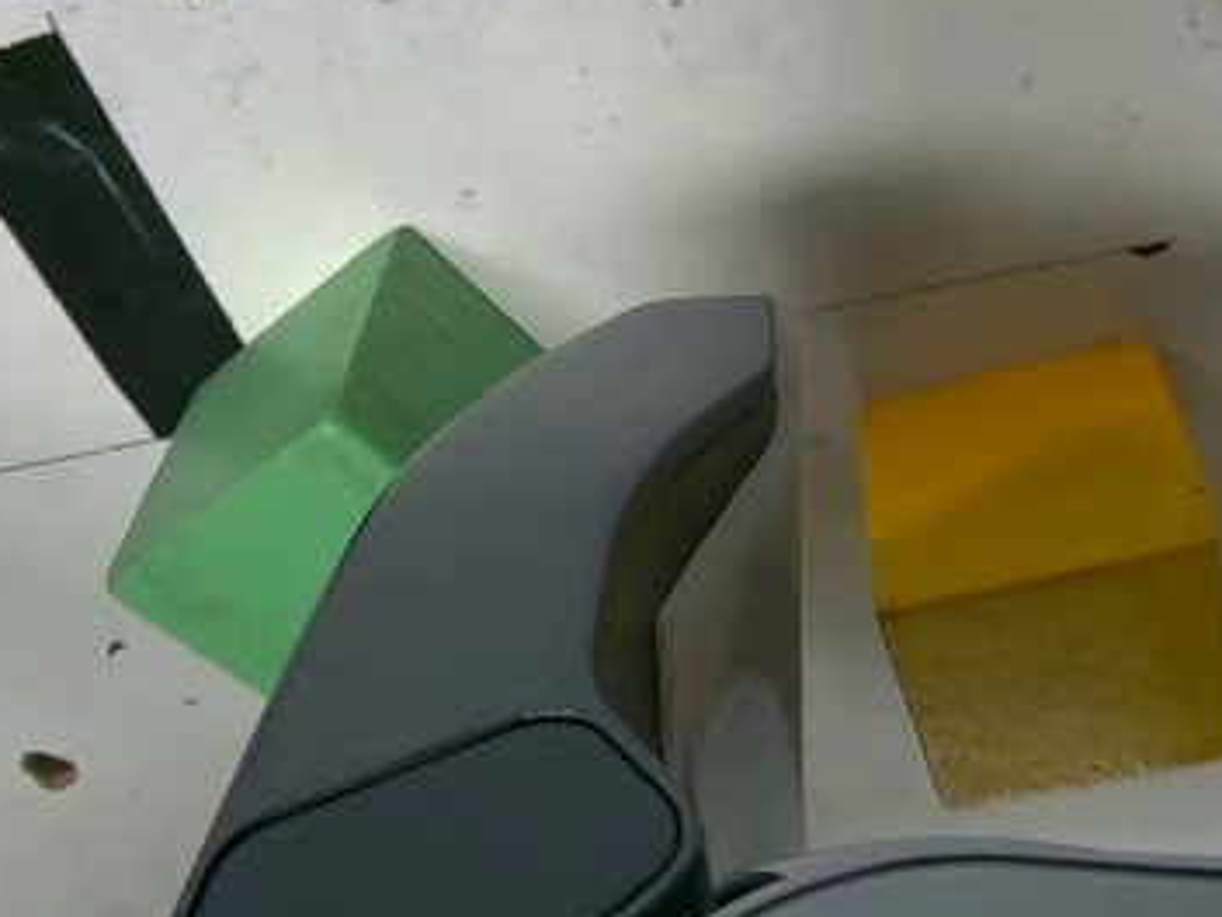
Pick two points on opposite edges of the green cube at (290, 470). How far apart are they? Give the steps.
Physical size ≈ 5.5 cm
Endpoints: (165, 631), (451, 264)
Size in pixels = √((451 - 165)² + (631 - 264)²) = 465 px
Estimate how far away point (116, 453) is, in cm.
19.4
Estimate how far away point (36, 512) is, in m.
0.20
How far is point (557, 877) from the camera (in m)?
0.07
